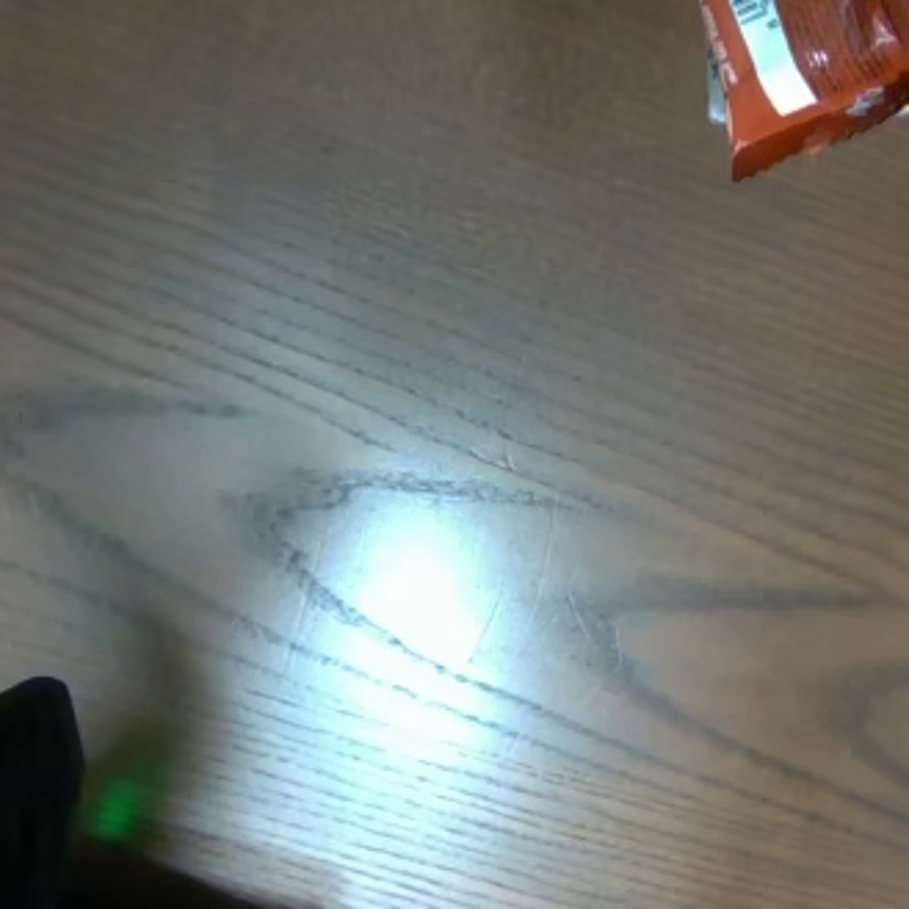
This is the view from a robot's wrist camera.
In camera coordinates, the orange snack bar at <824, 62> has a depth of 195 mm.
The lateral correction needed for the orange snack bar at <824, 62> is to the right.
